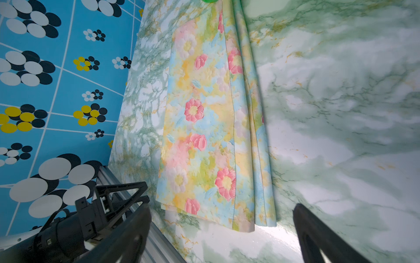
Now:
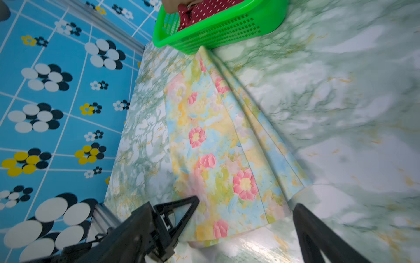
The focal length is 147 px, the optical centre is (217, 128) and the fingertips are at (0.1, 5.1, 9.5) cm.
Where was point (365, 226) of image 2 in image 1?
out of view
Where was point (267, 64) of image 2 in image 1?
[329, 25]
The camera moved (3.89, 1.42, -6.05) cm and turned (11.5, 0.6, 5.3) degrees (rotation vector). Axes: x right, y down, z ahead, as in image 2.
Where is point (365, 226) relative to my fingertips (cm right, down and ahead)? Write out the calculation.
Match in image 1: out of view, so can't triangulate
Depth by eye ≈ 15.7 cm
Right of the camera ≈ 15.7 cm
Down from the camera ≈ 9.8 cm
Offset = (right, down, depth) - fingertips = (15.7, 9.8, 15.7) - (0.1, 5.1, 9.5) = (15.6, 4.7, 6.2) cm
If I closed now, would that point be between the fingertips? no
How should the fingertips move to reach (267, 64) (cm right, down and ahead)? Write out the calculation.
Match in image 1: (329, 25)
Lens distortion: small
With the camera's turn undone = (329, 25) rotated by (-11.5, -0.6, -5.3) degrees = (307, 56)
Disparity in x = 307 - 267 = 40 px
Pixels from centre = 307 - 217 = 90 px
Depth = (focal length · move right - pixels from centre · move ahead) / disparity = (147 · 3.89 - 90 · (-6.05)) / 40 = (571.83 - (-544.5)) / 40 = 1116.33 / 40 = 27.9 cm
Right of the camera ≈ 9.4 cm
Down from the camera ≈ -11.3 cm
Offset = (right, down, depth) - fingertips = (9.4, -11.3, 27.9) - (0.1, 5.1, 9.5) = (9.3, -16.4, 18.4) cm
If I closed now, would that point be between the fingertips? no
